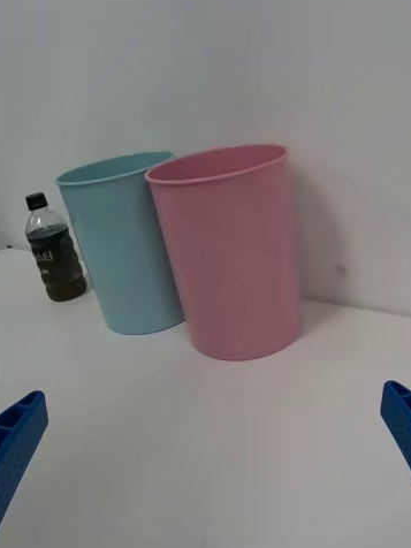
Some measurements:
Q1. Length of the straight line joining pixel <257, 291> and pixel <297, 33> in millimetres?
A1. 285 millimeters.

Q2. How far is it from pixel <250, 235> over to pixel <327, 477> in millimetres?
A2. 232 millimeters.

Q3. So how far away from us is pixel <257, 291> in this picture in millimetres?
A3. 492 millimeters.

